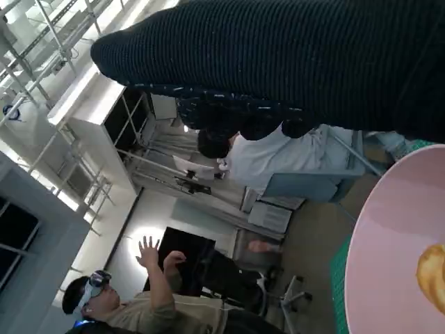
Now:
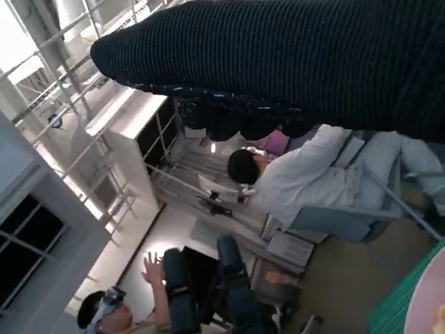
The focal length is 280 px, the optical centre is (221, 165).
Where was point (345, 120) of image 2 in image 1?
on the gripper
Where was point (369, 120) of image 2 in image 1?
on the gripper
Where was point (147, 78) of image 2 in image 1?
on the gripper
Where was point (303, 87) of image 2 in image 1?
on the gripper
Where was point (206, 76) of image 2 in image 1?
on the gripper
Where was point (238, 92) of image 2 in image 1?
on the gripper
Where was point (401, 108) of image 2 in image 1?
on the gripper
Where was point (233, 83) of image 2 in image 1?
on the gripper
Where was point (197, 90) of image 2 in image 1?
on the gripper
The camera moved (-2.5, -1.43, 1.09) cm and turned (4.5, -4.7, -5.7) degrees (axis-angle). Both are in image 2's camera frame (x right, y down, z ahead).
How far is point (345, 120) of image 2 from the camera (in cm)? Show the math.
In image 1: it moves with the camera, so can't triangulate
Depth ≈ 6.9 cm
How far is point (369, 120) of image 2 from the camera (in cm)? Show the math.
In image 1: it moves with the camera, so can't triangulate
Depth ≈ 6.7 cm
